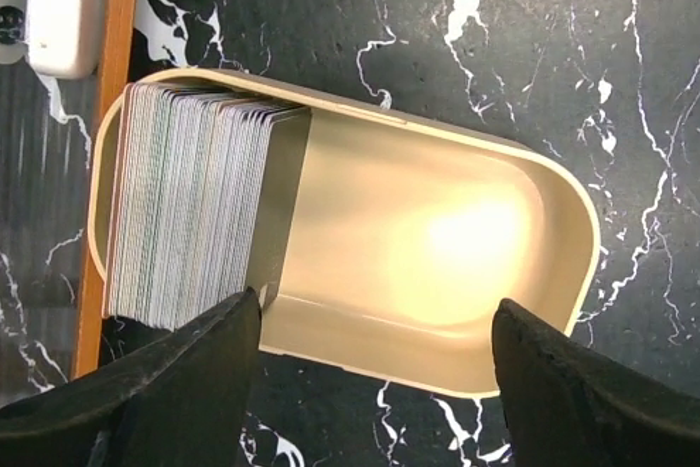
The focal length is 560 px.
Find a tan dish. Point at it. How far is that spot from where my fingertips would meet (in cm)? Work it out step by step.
Where the fingertips would meet: at (373, 304), depth ≈ 14.9 cm
Tan dish: at (426, 221), depth ≈ 24.4 cm
Ahead = object depth - fingertip depth = 24.4 - 14.9 = 9.5 cm
Right of the fingertips ≈ 2.2 cm
Down from the fingertips ≈ -2.4 cm
Distance = √(ahead² + right² + down²) = √(9.5² + 2.2² + (-2.4)²) = 10.0 cm
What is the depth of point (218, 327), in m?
0.113
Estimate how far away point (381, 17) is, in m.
0.223
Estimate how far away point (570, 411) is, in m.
0.086
